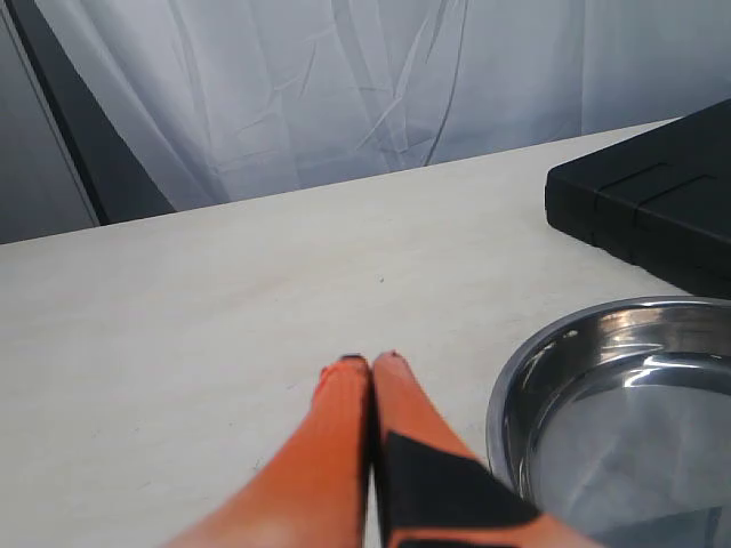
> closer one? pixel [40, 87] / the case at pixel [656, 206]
The case at pixel [656, 206] is closer.
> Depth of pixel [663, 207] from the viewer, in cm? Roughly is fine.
It's about 45 cm away.
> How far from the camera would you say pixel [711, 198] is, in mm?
Close to 451 mm.
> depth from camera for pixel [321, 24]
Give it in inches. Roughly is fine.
Pixel [321, 24] sits about 29 in away.
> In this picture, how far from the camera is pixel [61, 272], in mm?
Roughly 611 mm from the viewpoint.
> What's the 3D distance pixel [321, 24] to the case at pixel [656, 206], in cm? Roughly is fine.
I'd say 47 cm.
